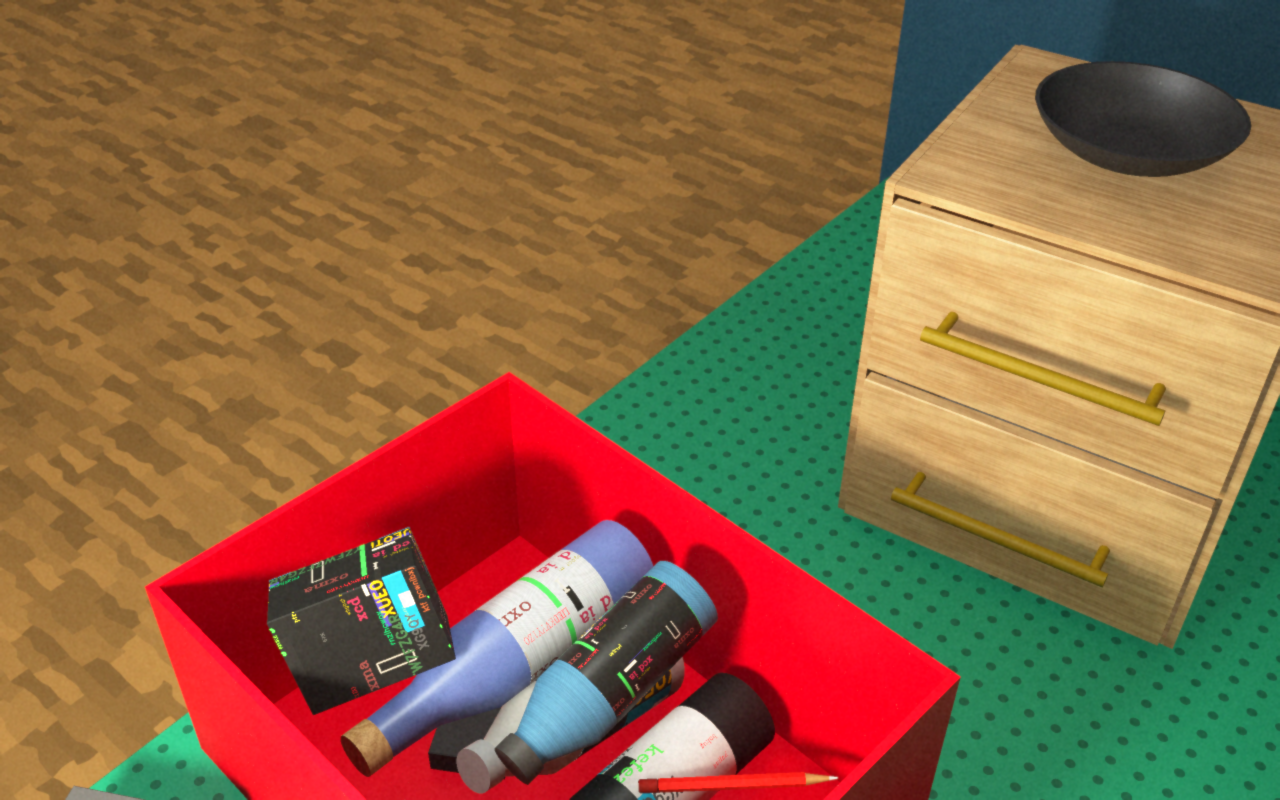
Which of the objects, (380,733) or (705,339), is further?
(705,339)

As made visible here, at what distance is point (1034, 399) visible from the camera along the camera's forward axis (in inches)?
36.72

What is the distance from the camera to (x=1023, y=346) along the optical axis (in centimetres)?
91.3

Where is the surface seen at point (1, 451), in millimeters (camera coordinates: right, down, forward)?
(-997, 80, 2061)

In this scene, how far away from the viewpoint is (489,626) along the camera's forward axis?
839 mm

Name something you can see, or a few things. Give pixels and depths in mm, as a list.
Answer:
- box (359, 621): 790 mm
- bowl (1141, 117): 975 mm

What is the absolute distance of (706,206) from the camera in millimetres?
2623

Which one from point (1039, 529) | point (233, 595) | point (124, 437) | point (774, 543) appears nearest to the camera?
point (233, 595)

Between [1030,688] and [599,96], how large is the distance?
87.47 inches

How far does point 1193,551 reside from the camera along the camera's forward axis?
0.931m

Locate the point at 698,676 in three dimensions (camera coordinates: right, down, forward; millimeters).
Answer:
(43, 205, 978)

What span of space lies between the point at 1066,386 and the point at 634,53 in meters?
2.430

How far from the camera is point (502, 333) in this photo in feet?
7.553

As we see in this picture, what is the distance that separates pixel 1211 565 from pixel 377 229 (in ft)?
6.001

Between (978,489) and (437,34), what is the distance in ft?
8.254

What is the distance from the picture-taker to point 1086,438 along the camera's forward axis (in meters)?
0.927

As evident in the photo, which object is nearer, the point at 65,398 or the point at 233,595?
the point at 233,595

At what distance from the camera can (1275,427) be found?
1.202 m
